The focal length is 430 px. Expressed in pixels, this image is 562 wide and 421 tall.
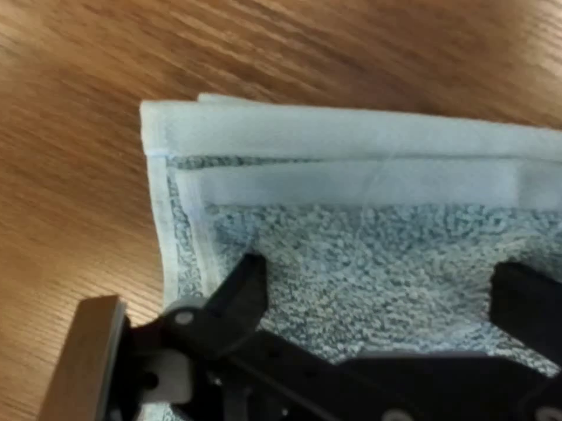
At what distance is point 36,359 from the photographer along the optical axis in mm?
193

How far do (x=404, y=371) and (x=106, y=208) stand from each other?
12.2 cm

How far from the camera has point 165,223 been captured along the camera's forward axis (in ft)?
0.51

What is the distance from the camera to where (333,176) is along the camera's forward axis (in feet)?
0.45

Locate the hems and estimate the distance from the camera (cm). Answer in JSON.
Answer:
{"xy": [348, 183], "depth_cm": 13.8}

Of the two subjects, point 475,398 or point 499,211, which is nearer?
point 475,398

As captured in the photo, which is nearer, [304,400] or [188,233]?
[304,400]

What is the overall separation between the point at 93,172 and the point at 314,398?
0.394 feet

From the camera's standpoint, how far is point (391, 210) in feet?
0.45

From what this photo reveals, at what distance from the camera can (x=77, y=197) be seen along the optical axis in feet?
0.54

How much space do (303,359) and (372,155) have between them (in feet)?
0.23

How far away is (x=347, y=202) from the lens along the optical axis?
14.0 cm

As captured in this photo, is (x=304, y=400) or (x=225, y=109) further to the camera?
(x=225, y=109)

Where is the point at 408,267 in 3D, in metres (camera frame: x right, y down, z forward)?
(0.044, 0.019, 0.144)

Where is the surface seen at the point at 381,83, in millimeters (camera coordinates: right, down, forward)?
(32, -40, 135)

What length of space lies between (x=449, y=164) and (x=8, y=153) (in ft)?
0.51

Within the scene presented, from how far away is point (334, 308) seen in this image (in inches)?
6.08

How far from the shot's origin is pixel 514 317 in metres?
0.13
